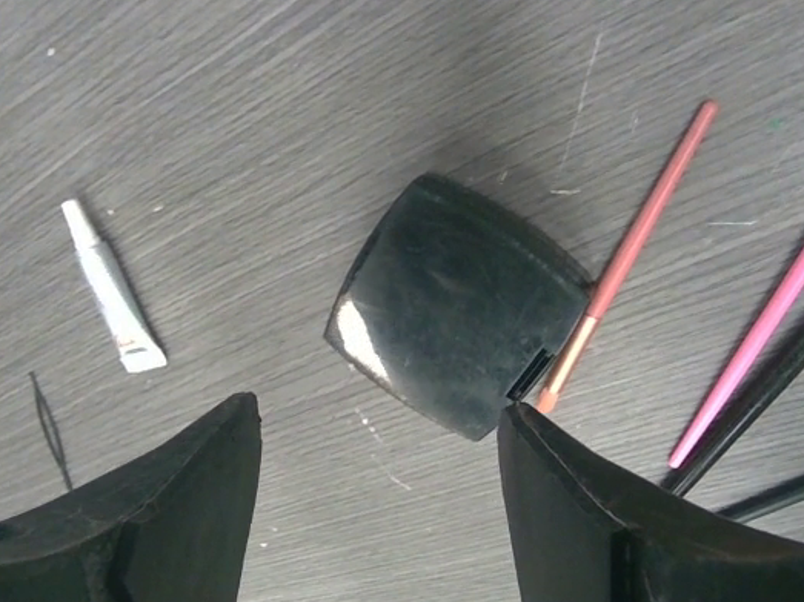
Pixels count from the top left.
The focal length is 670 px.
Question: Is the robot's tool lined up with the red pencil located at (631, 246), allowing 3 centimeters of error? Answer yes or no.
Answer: no

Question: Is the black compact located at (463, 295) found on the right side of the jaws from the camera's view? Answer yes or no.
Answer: yes

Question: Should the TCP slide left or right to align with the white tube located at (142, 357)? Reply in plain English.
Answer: The white tube located at (142, 357)? left.

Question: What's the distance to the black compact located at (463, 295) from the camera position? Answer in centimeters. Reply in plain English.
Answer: Roughly 19.7 centimeters.

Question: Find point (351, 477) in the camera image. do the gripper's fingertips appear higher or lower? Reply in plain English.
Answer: The gripper's fingertips are higher in the camera image.

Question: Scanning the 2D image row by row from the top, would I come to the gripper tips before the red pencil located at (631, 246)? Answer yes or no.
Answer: No.

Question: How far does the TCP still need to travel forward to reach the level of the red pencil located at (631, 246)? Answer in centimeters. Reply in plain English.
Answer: I'd say 6.1 centimeters.

